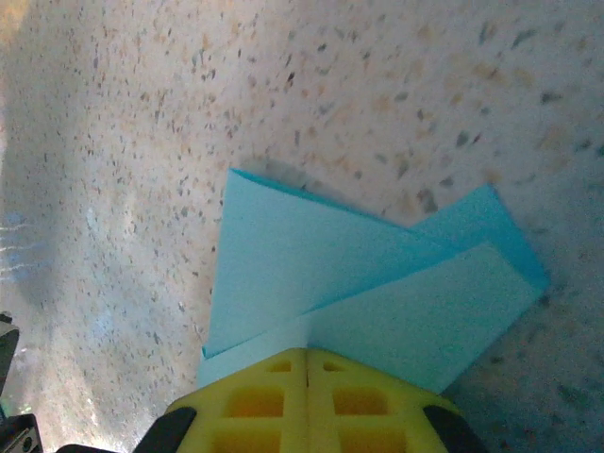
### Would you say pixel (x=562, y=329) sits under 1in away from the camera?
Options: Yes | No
No

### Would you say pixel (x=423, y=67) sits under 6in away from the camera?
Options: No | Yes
Yes

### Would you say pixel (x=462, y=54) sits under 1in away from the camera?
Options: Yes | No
No

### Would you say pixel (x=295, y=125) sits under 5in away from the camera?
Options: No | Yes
Yes

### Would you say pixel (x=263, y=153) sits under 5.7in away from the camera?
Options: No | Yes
Yes

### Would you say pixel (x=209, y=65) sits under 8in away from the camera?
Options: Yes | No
Yes

